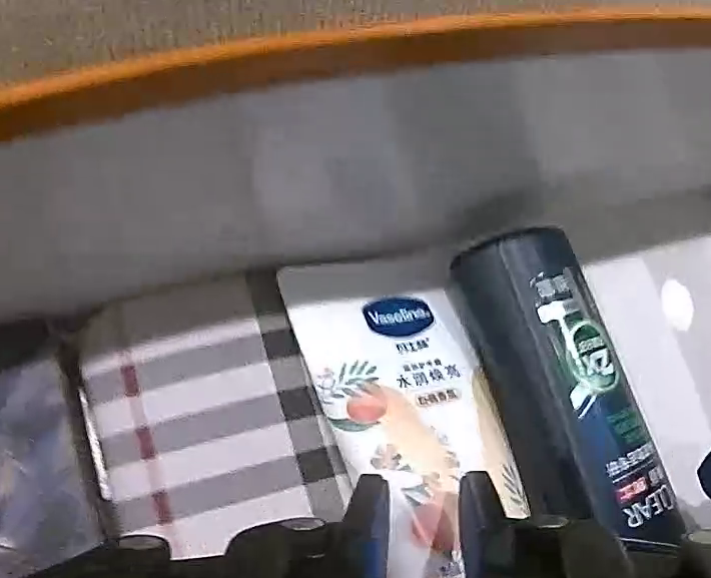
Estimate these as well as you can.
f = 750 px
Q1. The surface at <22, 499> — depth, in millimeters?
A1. 153 millimeters.

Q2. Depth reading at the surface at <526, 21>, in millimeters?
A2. 112 millimeters.

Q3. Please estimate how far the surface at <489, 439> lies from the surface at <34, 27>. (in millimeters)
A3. 156 millimeters.

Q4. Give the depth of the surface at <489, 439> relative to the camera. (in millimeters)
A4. 193 millimeters.

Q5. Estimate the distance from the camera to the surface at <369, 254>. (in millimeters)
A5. 192 millimeters.

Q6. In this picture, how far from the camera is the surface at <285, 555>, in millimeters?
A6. 96 millimeters.

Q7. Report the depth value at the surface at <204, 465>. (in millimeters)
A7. 165 millimeters.

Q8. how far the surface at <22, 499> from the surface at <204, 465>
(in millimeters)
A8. 43 millimeters.

